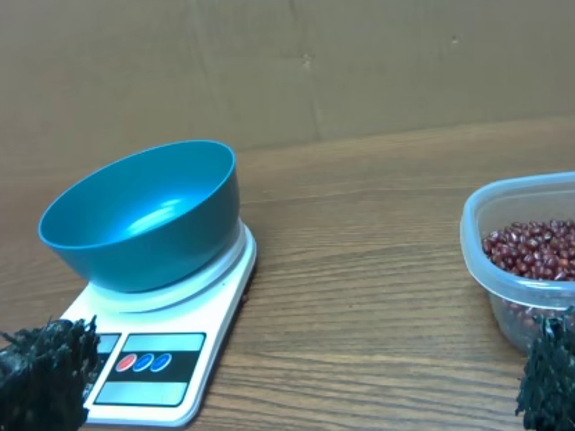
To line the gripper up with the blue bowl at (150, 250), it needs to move 5 inches left.
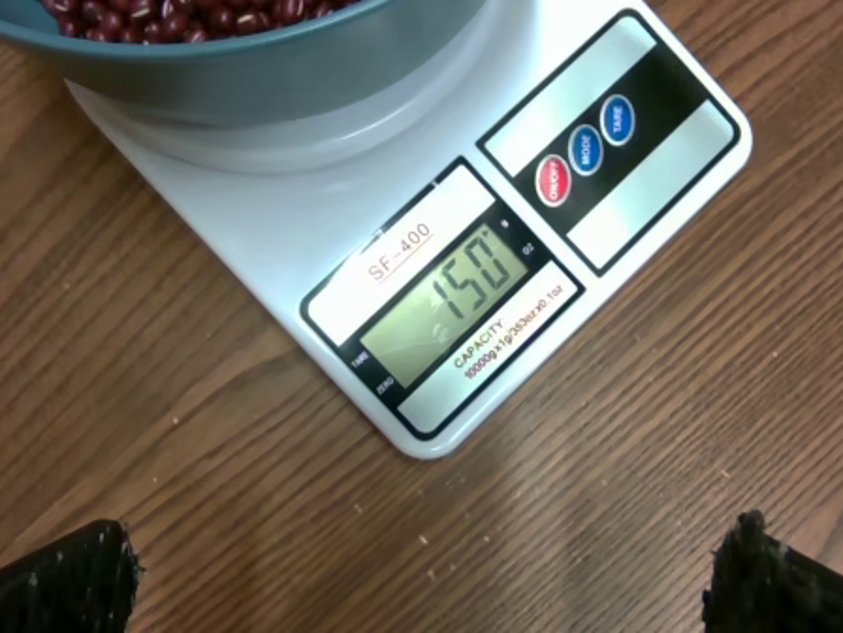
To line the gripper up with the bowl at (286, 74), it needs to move 1 inch left.
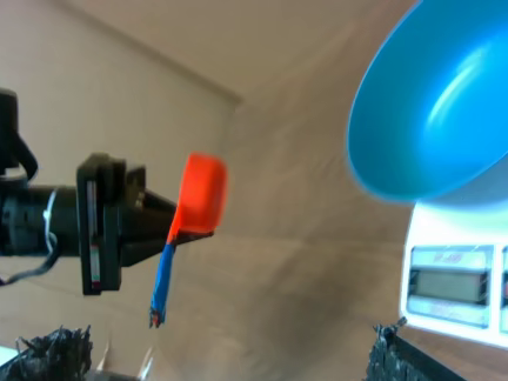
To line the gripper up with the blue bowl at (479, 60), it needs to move 7 inches right.
